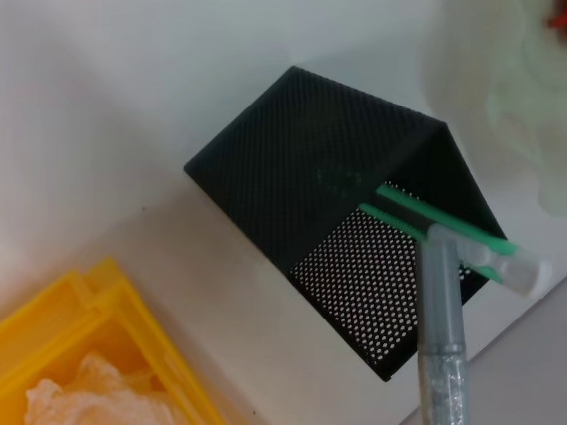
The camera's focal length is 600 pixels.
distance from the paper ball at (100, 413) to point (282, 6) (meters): 0.193
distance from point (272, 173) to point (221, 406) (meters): 0.166
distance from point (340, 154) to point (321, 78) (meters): 0.058
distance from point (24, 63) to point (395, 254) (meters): 0.165
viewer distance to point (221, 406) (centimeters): 33.5
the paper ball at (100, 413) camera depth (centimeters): 26.1
